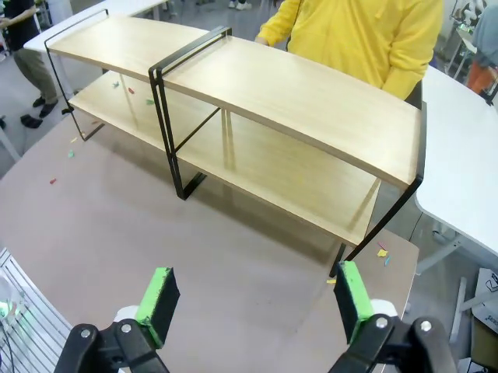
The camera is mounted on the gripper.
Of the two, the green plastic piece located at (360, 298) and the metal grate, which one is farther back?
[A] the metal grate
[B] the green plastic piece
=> [A] the metal grate
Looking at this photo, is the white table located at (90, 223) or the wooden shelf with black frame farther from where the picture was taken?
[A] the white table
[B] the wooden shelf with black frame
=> [A] the white table
